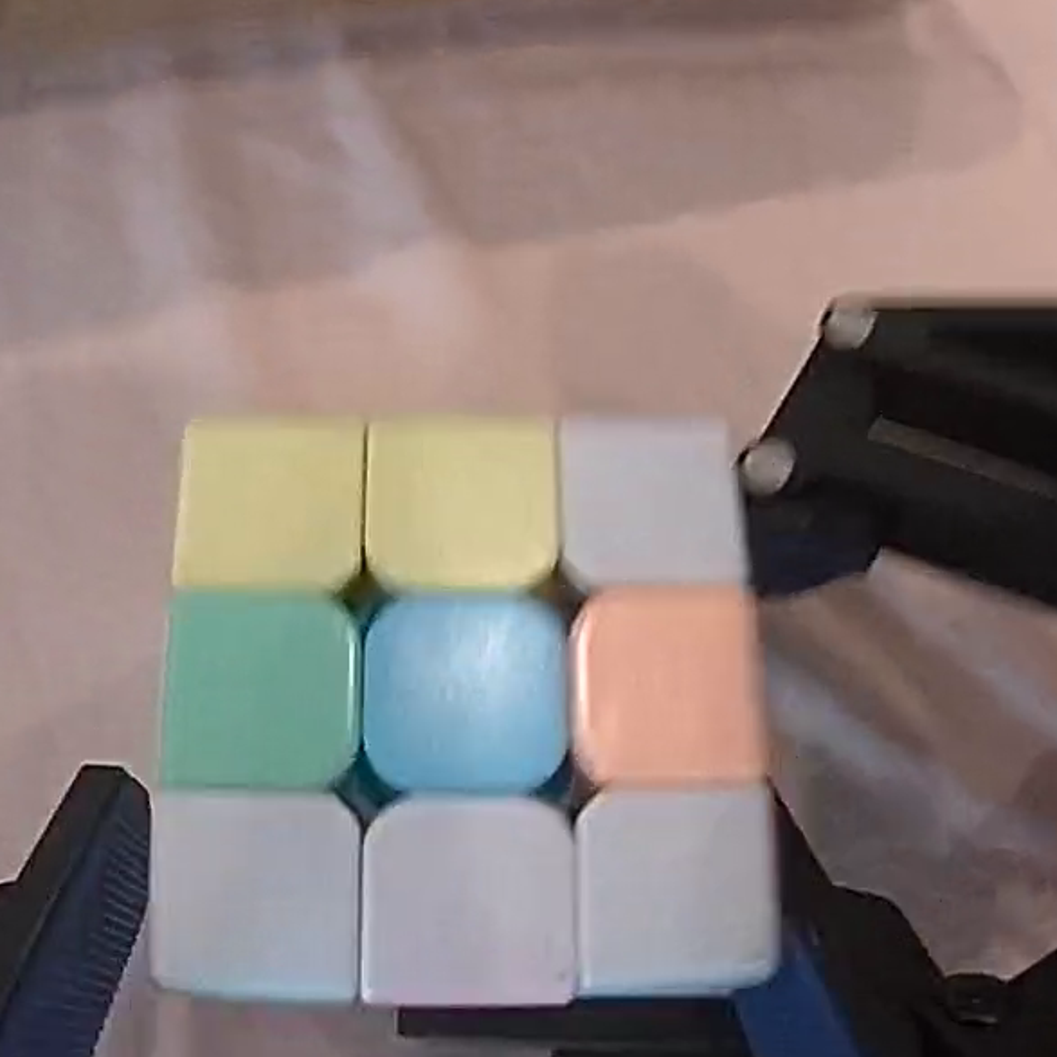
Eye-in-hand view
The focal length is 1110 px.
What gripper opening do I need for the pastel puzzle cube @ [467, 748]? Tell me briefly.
The width across the pastel puzzle cube @ [467, 748] works out to 5.3 centimetres.
